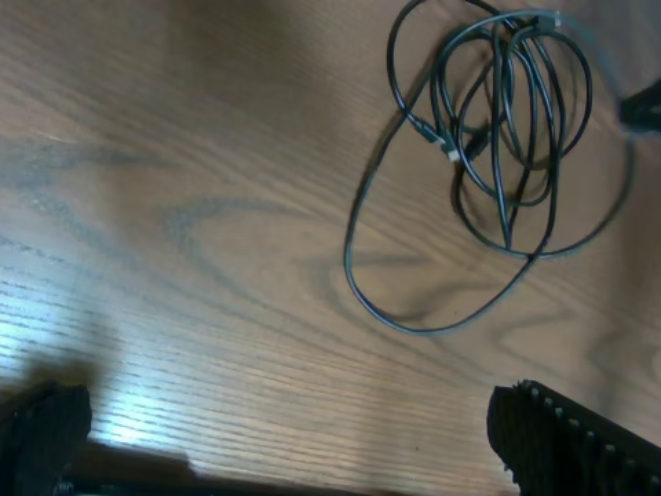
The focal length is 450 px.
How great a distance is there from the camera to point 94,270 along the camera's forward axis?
0.864ft

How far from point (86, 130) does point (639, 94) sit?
15.21 inches

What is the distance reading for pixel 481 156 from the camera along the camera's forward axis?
396 mm

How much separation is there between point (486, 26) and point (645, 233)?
296 mm

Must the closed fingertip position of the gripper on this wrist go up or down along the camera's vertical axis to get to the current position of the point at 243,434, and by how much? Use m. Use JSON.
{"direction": "down", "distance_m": 0.101}

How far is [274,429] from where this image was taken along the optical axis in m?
0.328

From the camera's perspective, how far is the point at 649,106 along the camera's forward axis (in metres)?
0.343

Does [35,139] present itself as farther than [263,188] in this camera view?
No

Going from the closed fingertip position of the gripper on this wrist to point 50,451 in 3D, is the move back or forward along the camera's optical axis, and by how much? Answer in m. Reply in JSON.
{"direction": "back", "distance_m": 0.019}

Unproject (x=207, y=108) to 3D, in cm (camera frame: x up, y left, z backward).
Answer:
(9.2, 8.1, -28.7)

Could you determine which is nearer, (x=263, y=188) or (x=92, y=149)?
(x=92, y=149)

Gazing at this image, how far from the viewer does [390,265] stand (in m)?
0.362

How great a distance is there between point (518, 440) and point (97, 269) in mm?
253

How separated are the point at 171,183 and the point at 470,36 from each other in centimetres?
27.5

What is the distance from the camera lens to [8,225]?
241mm

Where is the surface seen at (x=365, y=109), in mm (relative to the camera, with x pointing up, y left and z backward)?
(105, -26, -341)

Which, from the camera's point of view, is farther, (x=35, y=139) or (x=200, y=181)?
(x=200, y=181)

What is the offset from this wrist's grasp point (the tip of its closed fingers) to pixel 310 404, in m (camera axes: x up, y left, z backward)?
(-0.085, 0.007, -0.245)

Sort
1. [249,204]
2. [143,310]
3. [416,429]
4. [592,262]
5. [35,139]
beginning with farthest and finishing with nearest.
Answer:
[592,262], [416,429], [249,204], [143,310], [35,139]

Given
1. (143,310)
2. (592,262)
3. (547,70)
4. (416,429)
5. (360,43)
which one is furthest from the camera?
(592,262)

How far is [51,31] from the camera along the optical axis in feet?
0.796

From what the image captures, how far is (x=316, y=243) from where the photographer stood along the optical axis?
331mm

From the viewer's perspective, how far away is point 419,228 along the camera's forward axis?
1.221 ft

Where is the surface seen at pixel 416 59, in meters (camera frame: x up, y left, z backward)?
(0.148, -0.067, -0.359)

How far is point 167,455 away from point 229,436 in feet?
0.142

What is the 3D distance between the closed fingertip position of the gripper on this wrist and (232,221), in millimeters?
220

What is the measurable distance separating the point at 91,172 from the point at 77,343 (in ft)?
0.345
